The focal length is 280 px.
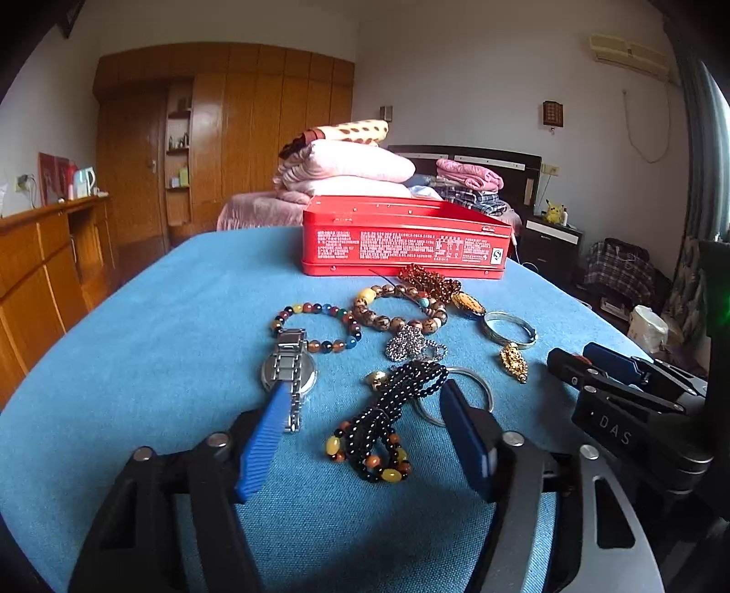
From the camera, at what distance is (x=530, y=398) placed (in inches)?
5.57

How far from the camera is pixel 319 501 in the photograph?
0.090 metres

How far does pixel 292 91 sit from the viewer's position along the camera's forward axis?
278.7 centimetres

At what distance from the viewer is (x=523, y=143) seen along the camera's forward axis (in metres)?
1.968

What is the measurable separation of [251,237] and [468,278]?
356 mm

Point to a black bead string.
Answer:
(388,420)

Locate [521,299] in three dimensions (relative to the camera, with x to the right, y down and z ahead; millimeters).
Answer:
(170, -12, 271)

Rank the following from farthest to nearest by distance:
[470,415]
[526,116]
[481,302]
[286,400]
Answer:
[526,116] → [481,302] → [286,400] → [470,415]

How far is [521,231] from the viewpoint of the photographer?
6.460ft

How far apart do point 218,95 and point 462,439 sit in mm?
3829

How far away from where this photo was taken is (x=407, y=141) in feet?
9.680

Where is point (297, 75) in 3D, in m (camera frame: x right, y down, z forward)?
(-0.906, -3.172, 2.700)

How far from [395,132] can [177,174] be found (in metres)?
2.791

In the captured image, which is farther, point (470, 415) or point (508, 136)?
point (508, 136)

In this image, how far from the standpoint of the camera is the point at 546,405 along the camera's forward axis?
136 millimetres

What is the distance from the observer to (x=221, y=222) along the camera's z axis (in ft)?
7.084

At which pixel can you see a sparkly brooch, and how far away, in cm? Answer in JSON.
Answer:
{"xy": [406, 342], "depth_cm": 17.9}

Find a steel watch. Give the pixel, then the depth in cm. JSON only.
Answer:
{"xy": [290, 370], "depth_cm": 14.2}

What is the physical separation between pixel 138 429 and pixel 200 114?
3.660m

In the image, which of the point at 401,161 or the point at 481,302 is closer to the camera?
the point at 481,302
